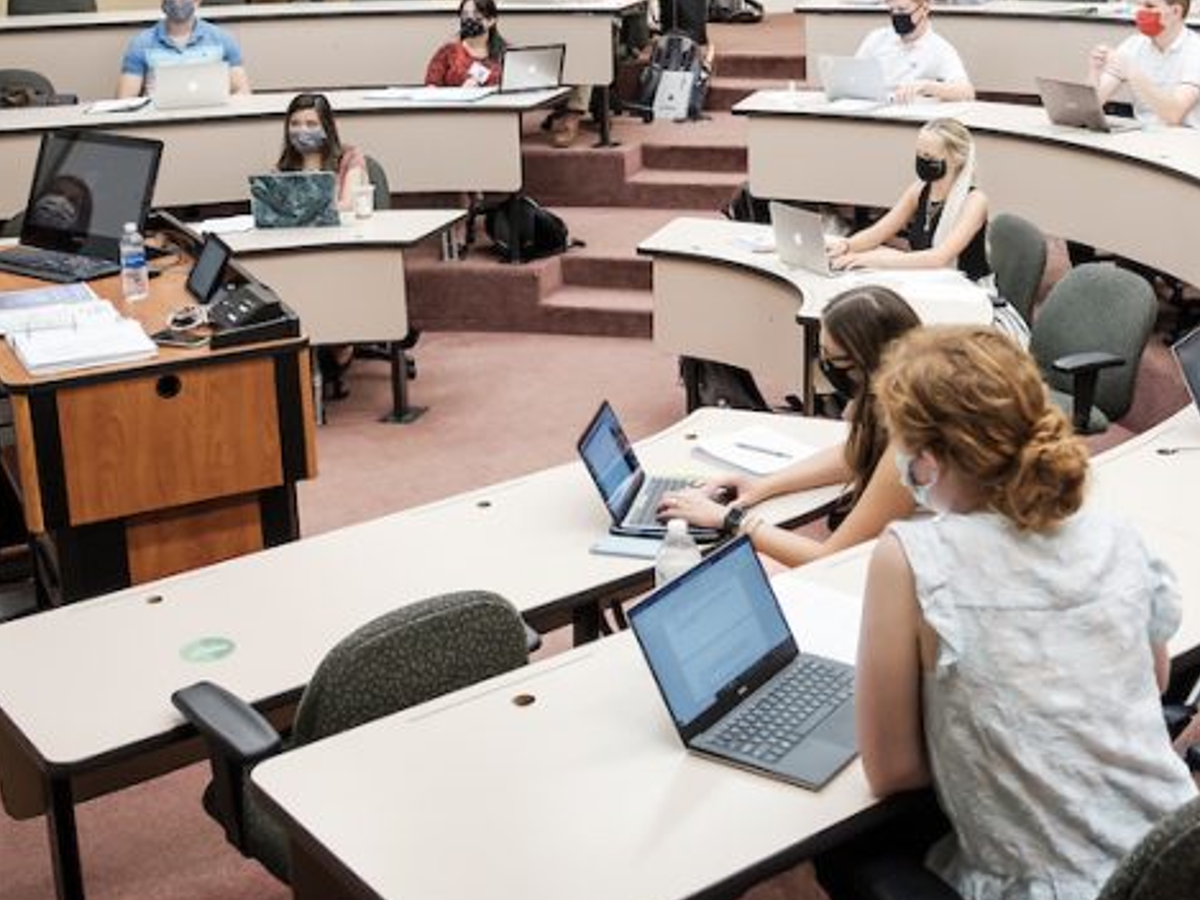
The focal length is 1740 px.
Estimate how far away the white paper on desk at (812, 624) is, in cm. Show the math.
Opposite edges: (772, 585), (861, 611)
Real size ≈ 15.9 cm
Size in the image = √((861 - 772)² + (611 - 585)²) = 93 px
Distance = focal length × real size / size in the image = 1740 × 15.9 / 93 = 297.5 cm
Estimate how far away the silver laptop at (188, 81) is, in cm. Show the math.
Opposite edges: (145, 86), (231, 84)
Real size ≈ 38.9 cm
Size in the image = √((231 - 145)² + (86 - 84)²) = 86 px
Distance = focal length × real size / size in the image = 1740 × 38.9 / 86 = 787.0 cm
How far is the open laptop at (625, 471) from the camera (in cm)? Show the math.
Opposite edges: (577, 440), (664, 524)
Real size ≈ 25.3 cm
Size in the image = √((664 - 577)² + (524 - 440)²) = 121 px
Distance = focal length × real size / size in the image = 1740 × 25.3 / 121 = 363.8 cm
